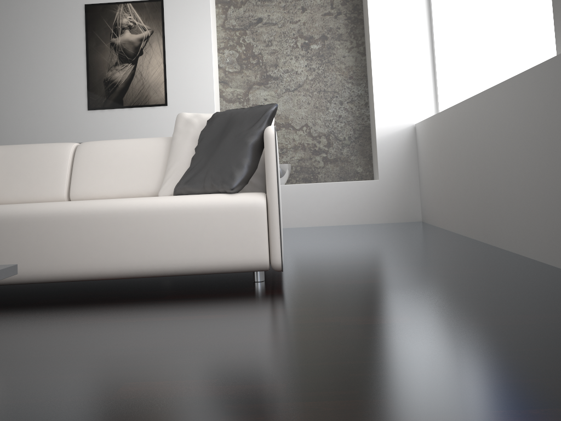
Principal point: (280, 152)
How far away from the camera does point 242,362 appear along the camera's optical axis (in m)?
1.14

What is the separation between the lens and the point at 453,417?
0.83 m

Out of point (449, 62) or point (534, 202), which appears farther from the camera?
point (449, 62)

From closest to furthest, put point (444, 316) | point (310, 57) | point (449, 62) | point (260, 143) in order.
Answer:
point (444, 316) → point (260, 143) → point (449, 62) → point (310, 57)

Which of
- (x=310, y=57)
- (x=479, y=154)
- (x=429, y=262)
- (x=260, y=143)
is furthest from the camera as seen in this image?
(x=310, y=57)

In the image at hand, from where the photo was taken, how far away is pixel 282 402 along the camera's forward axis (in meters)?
0.92

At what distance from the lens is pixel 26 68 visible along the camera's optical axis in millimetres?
4514

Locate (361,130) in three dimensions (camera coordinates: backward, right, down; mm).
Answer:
(-4634, 776, -210)

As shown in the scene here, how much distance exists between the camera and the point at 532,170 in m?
2.20

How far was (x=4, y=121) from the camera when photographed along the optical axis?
14.7 ft

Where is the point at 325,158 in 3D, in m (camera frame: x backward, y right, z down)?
(-4.63, 0.43, 0.06)

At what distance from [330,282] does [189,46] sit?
310 centimetres

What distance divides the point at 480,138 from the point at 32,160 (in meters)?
2.51

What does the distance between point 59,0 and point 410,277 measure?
13.6ft

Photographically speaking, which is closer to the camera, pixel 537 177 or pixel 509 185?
pixel 537 177

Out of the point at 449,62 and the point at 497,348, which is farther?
the point at 449,62

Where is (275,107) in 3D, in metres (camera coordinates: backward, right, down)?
(-2.14, -0.02, -0.20)

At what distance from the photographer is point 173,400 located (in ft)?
3.14

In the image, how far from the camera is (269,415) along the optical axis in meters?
0.88

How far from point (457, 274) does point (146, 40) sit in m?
3.53

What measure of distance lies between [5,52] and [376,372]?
4687 mm

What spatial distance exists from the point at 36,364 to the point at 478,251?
2.12m

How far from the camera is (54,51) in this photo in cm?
451
